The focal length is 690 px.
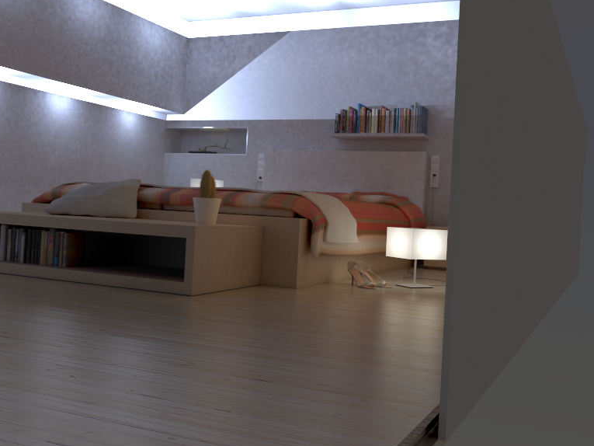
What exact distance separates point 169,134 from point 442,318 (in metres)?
5.40

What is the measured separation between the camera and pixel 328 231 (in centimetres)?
367

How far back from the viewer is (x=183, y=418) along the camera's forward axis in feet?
4.23

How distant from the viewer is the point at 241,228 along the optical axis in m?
3.39

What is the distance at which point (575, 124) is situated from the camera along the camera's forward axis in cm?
445

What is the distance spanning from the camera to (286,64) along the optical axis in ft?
22.7

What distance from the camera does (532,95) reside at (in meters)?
2.19

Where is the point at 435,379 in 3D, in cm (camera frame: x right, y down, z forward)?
(34, 38, 170)

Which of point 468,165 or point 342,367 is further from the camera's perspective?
point 342,367

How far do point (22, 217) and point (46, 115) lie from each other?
2.77m

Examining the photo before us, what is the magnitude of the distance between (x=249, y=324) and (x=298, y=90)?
15.7ft

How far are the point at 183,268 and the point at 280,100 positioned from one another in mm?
3596

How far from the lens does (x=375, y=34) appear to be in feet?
21.4

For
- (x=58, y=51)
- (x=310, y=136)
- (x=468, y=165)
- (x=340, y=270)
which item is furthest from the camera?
(x=310, y=136)

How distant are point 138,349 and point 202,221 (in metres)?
1.60

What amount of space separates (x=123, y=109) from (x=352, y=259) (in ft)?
11.8

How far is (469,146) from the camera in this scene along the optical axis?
4.28 ft

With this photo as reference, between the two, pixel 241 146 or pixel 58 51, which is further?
pixel 241 146

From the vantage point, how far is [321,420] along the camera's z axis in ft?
4.33

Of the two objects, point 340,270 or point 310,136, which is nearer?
point 340,270

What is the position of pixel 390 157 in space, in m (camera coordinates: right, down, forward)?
(0.87, -0.61, 6.35)

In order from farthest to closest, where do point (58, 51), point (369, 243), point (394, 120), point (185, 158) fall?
point (185, 158) → point (394, 120) → point (58, 51) → point (369, 243)

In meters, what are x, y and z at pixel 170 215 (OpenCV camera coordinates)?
(-0.71, -0.04, 3.84)
